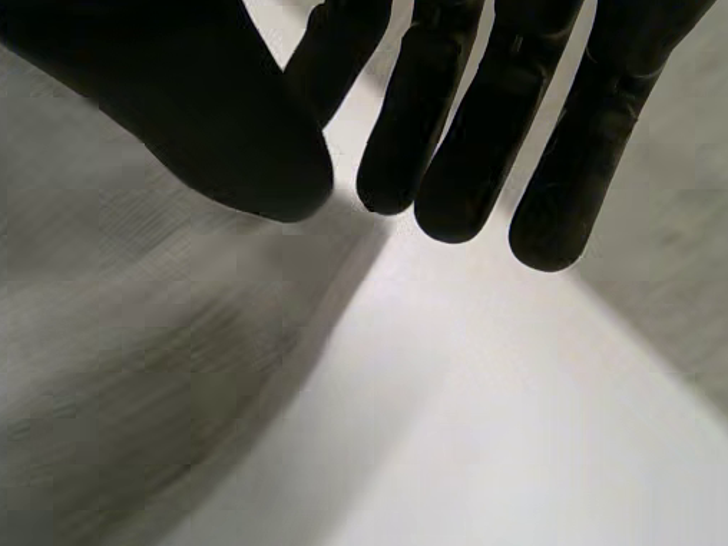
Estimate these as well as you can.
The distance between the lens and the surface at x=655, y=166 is 59.3 cm.
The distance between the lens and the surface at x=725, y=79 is 53.7 cm.
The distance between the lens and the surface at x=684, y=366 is 63.2 cm.
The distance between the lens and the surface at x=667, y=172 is 58.9 cm.
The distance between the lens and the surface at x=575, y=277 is 63.9 cm.
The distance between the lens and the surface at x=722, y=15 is 52.2 cm.
